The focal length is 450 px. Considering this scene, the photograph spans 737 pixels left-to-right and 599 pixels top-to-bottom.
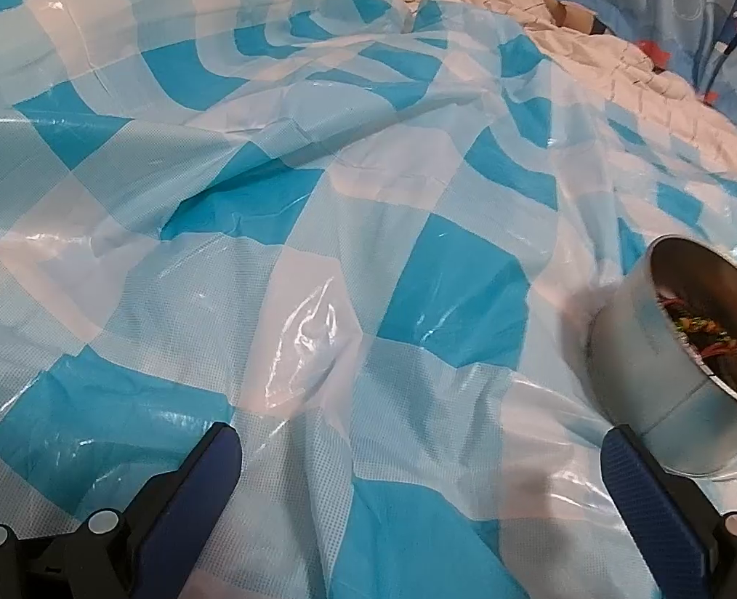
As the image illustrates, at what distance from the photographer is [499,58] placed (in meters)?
0.376

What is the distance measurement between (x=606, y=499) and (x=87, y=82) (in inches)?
10.53

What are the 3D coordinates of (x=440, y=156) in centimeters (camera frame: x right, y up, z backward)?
(3.4, 6.9, -20.6)

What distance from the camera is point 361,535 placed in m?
0.095

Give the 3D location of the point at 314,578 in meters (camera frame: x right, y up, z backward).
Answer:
(-0.013, -0.061, -0.085)

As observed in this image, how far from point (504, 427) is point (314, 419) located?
6.2cm

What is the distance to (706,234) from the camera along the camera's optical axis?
1.017 ft

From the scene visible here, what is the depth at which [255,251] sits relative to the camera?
0.488ft

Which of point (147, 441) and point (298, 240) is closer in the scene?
point (147, 441)

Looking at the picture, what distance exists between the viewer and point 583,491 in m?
0.125

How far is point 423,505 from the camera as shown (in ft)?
0.374

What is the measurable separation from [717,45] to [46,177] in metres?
1.203

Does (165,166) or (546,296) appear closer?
(165,166)

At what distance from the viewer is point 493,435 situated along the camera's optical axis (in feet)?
0.445

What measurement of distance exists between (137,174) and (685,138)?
753mm

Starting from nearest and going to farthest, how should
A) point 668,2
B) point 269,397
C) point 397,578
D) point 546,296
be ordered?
point 397,578
point 269,397
point 546,296
point 668,2

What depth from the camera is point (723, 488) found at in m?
0.136

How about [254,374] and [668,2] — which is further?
[668,2]

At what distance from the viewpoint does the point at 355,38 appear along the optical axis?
0.354 metres

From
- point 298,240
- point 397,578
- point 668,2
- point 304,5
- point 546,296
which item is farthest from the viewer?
point 668,2

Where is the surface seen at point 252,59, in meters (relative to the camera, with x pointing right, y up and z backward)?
(-0.088, 0.172, -0.284)

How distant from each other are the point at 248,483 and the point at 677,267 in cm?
20.2

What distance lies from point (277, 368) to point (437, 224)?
8.8 cm
